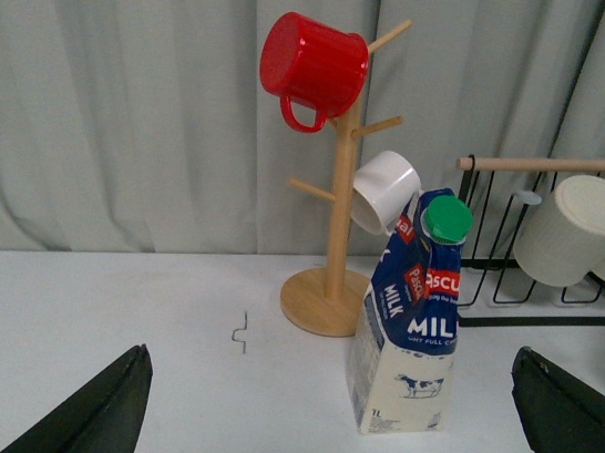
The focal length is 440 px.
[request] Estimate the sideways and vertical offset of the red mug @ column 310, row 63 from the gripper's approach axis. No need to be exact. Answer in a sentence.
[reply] The alignment correction needed for the red mug @ column 310, row 63 in the gripper frame is 0.01 m right and 0.03 m up.
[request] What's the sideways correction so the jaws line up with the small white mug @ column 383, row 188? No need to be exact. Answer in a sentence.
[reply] The lateral offset of the small white mug @ column 383, row 188 from the gripper fingertips is 0.09 m right.
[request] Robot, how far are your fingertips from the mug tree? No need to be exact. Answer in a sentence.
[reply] The distance from the fingertips to the mug tree is 0.36 m.
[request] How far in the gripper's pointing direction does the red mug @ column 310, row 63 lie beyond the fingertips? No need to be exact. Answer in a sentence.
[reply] The axial distance from the jaws to the red mug @ column 310, row 63 is 0.29 m.
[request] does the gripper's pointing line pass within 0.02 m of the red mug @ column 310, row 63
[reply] no
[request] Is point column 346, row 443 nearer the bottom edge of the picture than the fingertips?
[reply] Yes.
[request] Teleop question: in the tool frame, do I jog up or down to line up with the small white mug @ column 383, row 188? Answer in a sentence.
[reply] In the tool frame, pointing straight at the small white mug @ column 383, row 188 requires the gripper to move down.
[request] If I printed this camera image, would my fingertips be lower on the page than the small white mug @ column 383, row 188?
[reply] Yes.
